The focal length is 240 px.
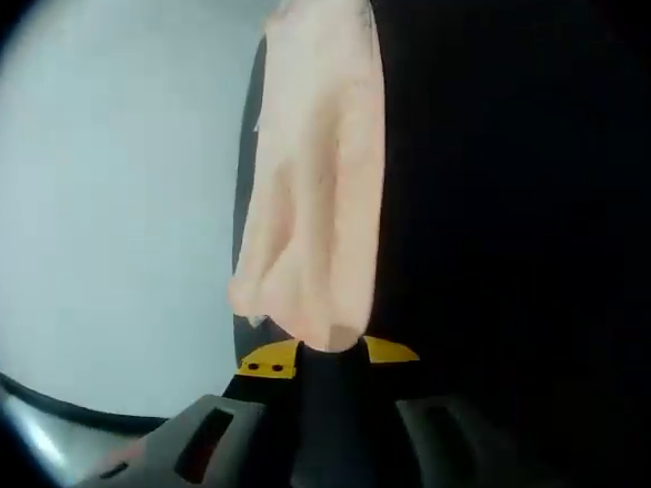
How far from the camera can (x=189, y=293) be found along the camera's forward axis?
497mm

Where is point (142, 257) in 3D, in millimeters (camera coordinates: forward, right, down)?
(436, -436, 38)

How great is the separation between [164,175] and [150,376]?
51.6 centimetres

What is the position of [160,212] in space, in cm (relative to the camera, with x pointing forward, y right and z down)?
(46.7, -40.2, -7.3)

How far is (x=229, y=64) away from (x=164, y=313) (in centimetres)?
74.7

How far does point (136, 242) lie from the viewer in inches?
16.84

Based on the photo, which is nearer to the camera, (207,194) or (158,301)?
(158,301)

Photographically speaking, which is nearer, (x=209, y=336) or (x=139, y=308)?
(x=139, y=308)

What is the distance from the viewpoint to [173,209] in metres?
0.487

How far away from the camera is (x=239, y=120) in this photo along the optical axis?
1.899ft

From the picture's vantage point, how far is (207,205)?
536mm

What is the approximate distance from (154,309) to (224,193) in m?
0.349

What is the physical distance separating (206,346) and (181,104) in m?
0.653

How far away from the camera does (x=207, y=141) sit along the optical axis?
532mm

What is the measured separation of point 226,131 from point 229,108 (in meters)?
0.081

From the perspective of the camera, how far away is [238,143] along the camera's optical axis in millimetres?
580

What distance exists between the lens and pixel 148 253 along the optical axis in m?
0.446

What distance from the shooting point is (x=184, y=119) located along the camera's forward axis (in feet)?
1.605

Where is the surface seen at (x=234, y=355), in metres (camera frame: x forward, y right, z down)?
(0.544, -0.241, 0.299)

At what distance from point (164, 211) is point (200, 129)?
241mm
